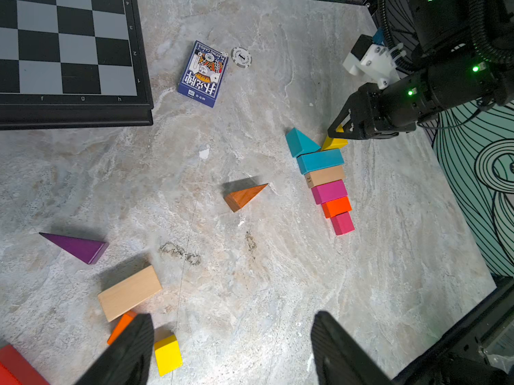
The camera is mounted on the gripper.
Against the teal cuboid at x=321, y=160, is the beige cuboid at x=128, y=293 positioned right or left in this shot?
Left
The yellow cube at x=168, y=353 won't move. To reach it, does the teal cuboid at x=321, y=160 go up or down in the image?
Down
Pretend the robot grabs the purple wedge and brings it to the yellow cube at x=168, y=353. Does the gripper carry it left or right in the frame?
Right
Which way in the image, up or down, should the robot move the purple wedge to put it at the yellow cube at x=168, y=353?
Down
